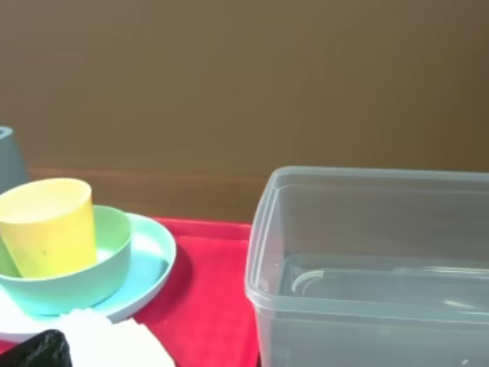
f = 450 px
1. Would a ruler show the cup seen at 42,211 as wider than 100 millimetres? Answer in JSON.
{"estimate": false}
